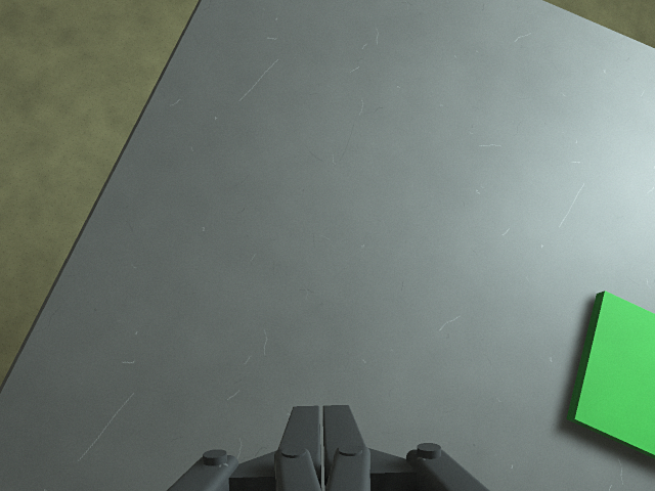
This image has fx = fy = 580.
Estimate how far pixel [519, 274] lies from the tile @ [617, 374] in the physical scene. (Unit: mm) 68mm
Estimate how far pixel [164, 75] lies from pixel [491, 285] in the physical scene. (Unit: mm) 200mm
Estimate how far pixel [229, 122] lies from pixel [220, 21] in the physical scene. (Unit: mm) 60mm
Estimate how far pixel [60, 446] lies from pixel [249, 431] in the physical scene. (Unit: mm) 77mm
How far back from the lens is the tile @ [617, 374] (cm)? 29.1cm
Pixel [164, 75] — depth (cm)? 29.9cm
